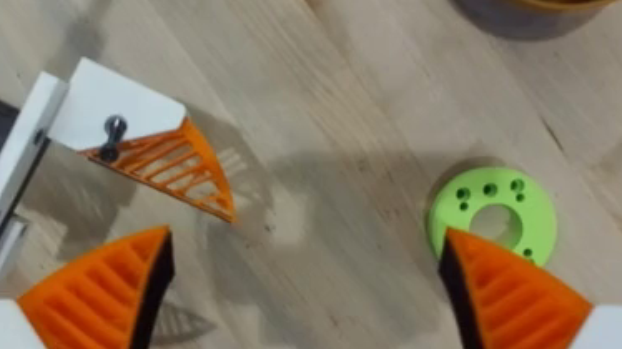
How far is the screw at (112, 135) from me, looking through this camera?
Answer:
Around 27.2 centimeters
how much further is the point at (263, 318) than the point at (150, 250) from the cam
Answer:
Around 28.9 centimeters
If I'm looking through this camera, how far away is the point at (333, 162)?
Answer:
Around 45.0 centimeters
